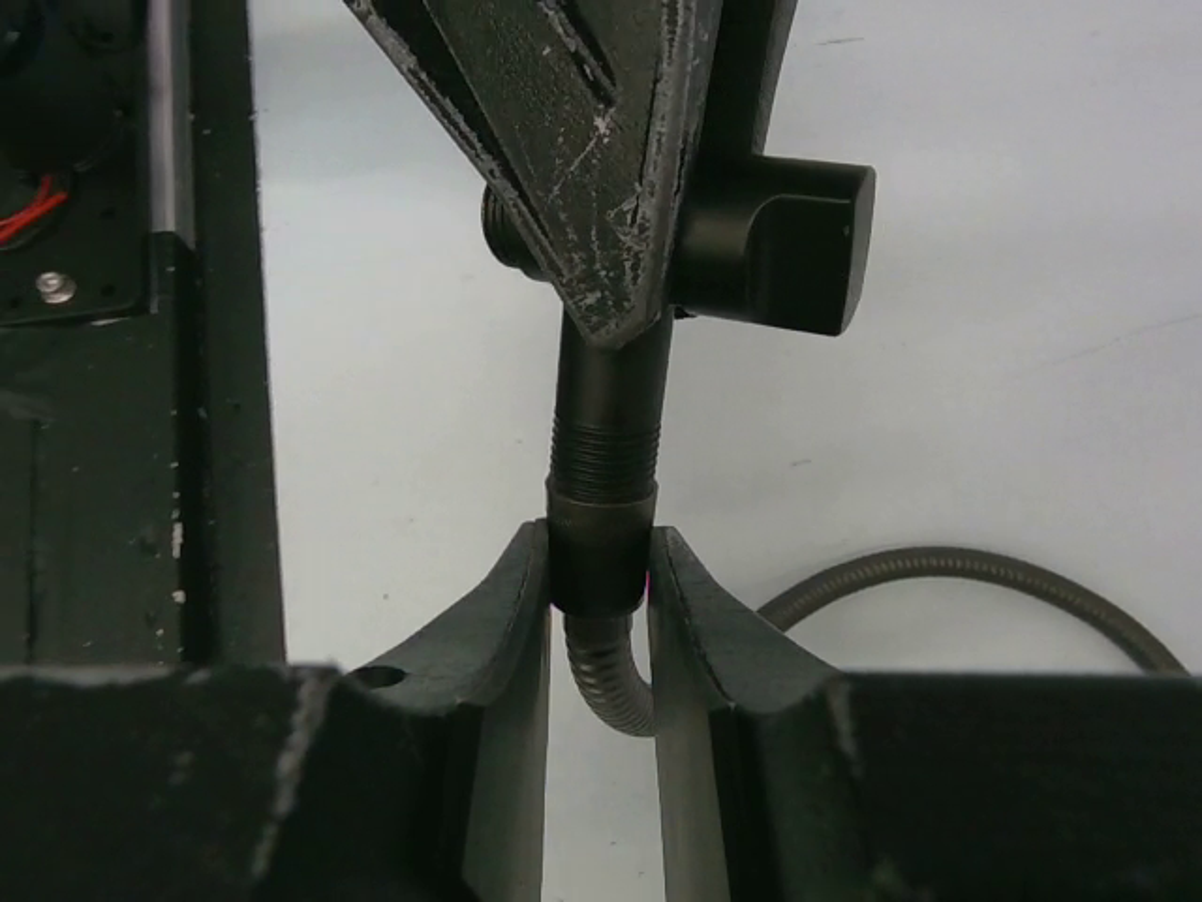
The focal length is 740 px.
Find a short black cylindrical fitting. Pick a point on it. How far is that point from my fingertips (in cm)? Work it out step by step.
Where the fingertips would meet: at (603, 539), depth ~ 14.9 cm
Short black cylindrical fitting: at (611, 389), depth ~ 13.4 cm
Ahead = object depth - fingertip depth = 13.4 - 14.9 = -1.5 cm
Right of the fingertips ~ 0.2 cm
Down from the fingertips ~ -2.9 cm
Distance = sqrt(ahead**2 + right**2 + down**2) = sqrt((-1.5)**2 + 0.2**2 + (-2.9)**2) = 3.3 cm
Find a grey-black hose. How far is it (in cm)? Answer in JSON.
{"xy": [607, 677], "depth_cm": 15.2}
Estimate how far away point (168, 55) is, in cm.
37.8
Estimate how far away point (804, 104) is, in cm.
39.6
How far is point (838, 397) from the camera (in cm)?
35.4
